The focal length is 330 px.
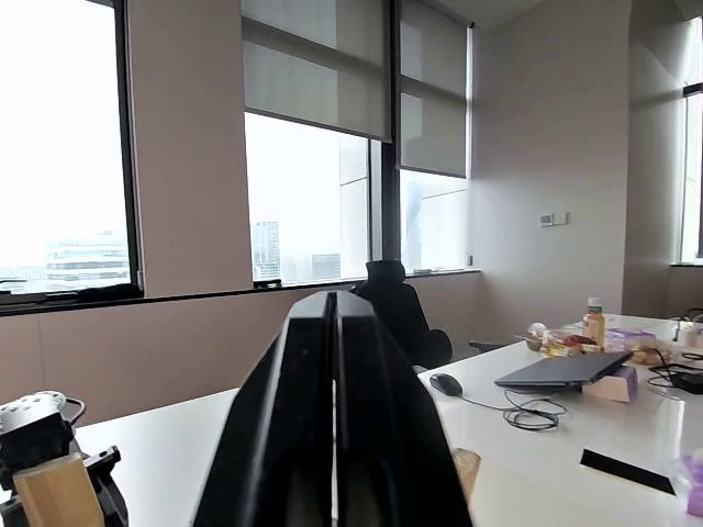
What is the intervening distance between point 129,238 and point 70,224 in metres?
0.198

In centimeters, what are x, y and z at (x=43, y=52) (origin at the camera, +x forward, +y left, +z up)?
(119.1, 109.9, 84.7)

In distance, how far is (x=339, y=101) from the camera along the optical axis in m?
1.916

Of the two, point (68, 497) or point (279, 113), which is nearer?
point (68, 497)

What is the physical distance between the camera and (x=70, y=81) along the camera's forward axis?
4.088ft

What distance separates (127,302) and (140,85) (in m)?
0.859

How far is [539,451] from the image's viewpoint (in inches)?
24.33

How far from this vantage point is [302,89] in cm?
178.7

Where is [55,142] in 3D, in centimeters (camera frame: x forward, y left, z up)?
(124.2, 107.6, 52.6)

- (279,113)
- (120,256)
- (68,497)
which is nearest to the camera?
(68,497)

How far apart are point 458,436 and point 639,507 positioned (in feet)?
0.930

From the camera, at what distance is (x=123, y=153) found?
1341 millimetres

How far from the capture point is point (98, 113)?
1.302m

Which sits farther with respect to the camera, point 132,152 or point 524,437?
point 132,152

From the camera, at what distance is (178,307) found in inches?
55.56

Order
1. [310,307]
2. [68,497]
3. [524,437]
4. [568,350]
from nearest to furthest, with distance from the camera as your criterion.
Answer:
1. [310,307]
2. [68,497]
3. [524,437]
4. [568,350]

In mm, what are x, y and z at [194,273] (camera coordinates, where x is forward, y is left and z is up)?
(1452, 642, 36)

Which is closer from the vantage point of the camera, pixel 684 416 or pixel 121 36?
pixel 684 416

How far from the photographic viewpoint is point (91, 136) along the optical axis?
1299 mm

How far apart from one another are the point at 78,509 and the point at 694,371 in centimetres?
132.8

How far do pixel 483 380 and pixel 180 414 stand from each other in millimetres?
808

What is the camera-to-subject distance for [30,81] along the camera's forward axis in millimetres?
1180

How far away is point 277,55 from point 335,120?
42.3cm
